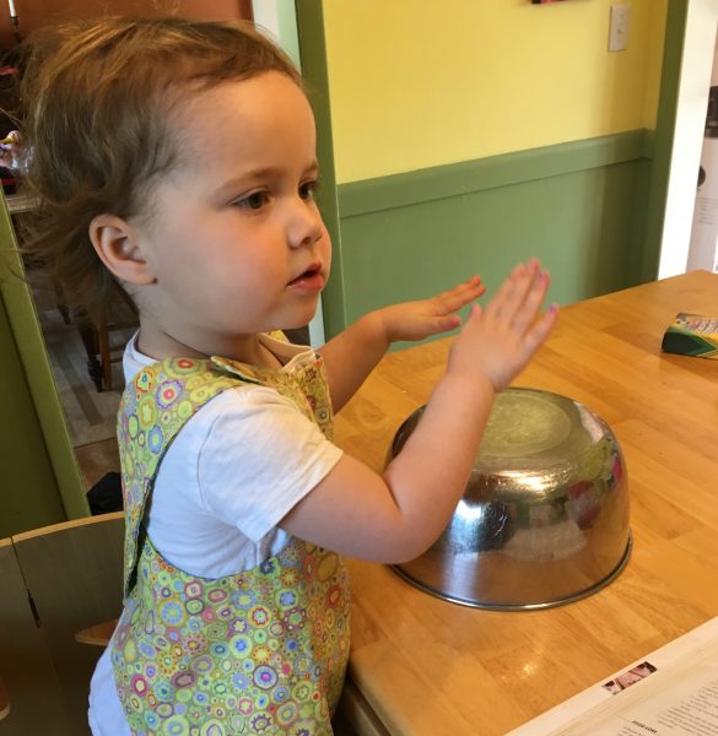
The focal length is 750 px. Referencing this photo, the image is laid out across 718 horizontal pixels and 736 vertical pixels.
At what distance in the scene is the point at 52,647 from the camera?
0.92 metres

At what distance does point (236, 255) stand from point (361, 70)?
146cm

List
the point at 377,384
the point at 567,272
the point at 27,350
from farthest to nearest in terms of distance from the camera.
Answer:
the point at 567,272 > the point at 27,350 > the point at 377,384

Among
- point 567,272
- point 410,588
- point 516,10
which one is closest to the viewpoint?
point 410,588

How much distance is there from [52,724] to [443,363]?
713 millimetres

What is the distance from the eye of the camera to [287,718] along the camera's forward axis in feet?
2.11

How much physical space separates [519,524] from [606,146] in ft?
6.40

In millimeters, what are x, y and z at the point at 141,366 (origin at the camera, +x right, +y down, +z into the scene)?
(-193, -2, 668)

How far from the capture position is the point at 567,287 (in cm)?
253

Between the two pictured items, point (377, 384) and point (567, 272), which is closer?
point (377, 384)

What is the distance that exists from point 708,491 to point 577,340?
1.31ft

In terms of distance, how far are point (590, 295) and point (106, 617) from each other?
6.88 feet

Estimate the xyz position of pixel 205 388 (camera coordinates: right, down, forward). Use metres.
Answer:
(-0.12, 0.02, 0.59)

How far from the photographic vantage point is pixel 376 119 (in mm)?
1955

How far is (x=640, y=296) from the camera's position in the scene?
1.33 metres

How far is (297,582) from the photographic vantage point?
0.65 meters

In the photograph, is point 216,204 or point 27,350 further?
point 27,350

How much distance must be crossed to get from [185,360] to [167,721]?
325mm

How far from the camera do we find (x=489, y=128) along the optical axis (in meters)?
2.12

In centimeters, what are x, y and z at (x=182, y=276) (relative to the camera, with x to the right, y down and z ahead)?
(-14, -7, 60)

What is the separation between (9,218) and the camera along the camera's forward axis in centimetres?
136

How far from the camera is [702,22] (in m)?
2.21

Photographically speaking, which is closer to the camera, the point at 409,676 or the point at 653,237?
the point at 409,676
